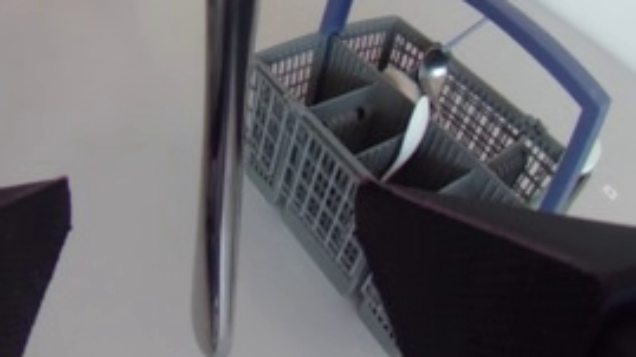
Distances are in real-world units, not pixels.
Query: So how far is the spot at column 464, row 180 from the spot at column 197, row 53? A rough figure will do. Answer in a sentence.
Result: In the real scene, the spot at column 464, row 180 and the spot at column 197, row 53 are separated by 344 mm, point to point.
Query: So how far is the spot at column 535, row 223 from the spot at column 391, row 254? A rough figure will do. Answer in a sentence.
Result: In the real scene, the spot at column 535, row 223 and the spot at column 391, row 254 are separated by 34 mm, point to point.
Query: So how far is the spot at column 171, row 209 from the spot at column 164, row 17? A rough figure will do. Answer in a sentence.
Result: In the real scene, the spot at column 171, row 209 and the spot at column 164, row 17 are separated by 286 mm, point to point.
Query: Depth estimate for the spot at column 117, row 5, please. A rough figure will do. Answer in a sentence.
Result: From the look of it, the spot at column 117, row 5 is 597 mm from the camera.
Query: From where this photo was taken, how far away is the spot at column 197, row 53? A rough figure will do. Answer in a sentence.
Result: In this image, the depth of the spot at column 197, row 53 is roughly 560 mm.
